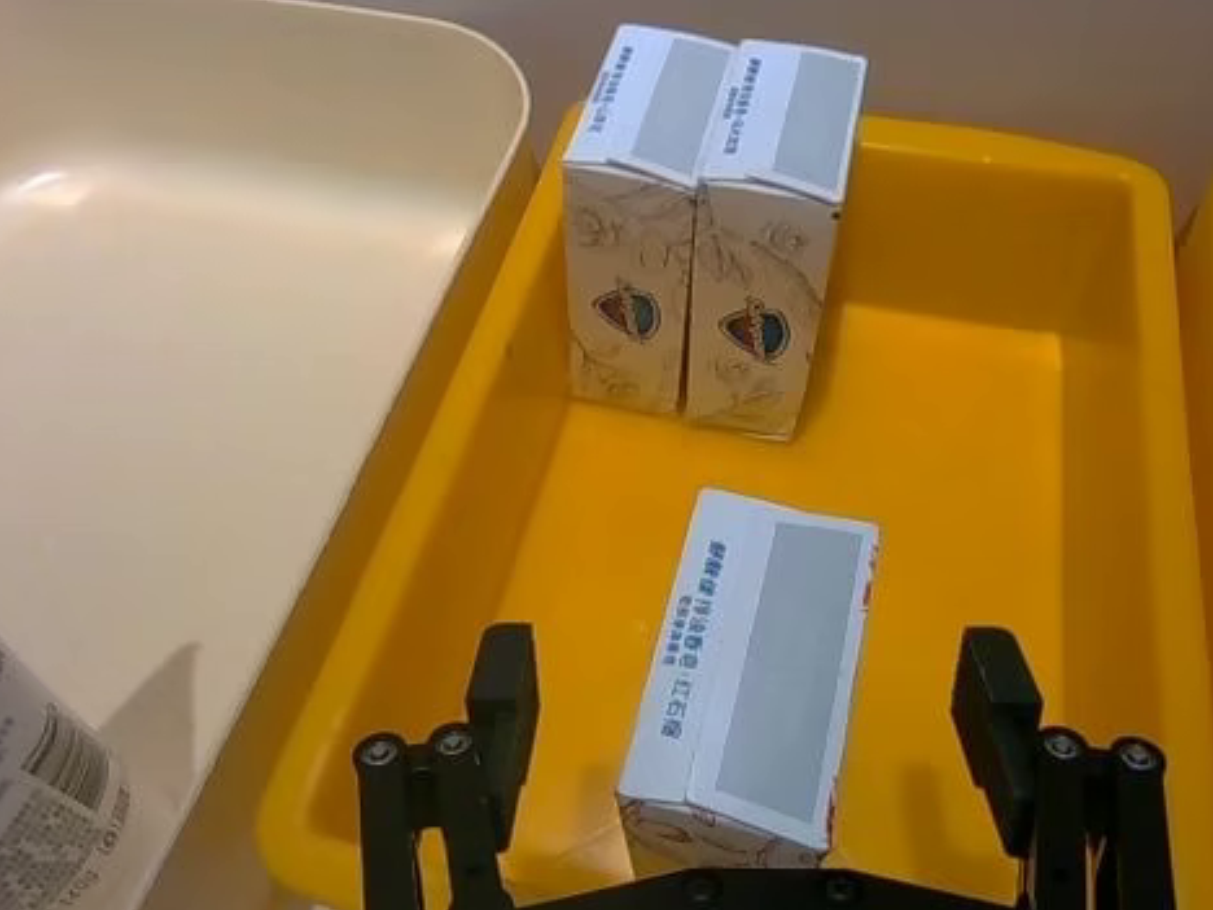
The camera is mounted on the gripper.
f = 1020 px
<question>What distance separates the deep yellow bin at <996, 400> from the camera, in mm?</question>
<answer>around 336 mm</answer>
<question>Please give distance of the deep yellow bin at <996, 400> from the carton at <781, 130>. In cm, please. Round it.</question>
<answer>around 13 cm</answer>
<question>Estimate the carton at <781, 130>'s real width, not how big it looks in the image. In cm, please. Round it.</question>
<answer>around 3 cm</answer>
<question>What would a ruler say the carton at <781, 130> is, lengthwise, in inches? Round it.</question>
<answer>around 4 in</answer>
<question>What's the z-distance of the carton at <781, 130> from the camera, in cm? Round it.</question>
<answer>around 25 cm</answer>
